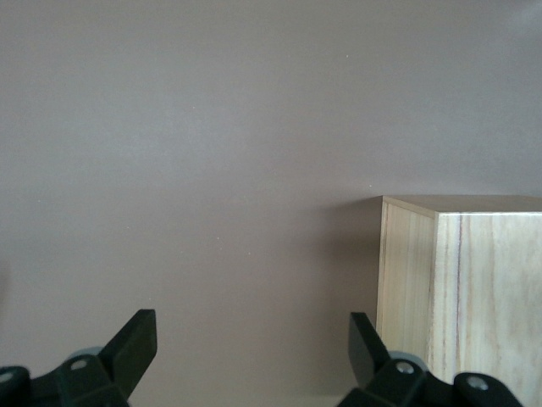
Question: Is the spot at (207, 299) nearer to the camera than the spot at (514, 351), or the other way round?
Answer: That's the spot at (514, 351).

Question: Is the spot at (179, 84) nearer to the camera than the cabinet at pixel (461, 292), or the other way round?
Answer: That's the cabinet at pixel (461, 292).

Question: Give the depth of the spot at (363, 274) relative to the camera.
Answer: Roughly 632 mm from the viewpoint.

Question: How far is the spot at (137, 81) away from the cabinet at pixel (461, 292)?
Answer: Approximately 613 mm.

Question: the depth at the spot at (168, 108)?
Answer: The spot at (168, 108) sits about 593 mm away.

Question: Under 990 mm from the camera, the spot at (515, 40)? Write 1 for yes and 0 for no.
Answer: 1

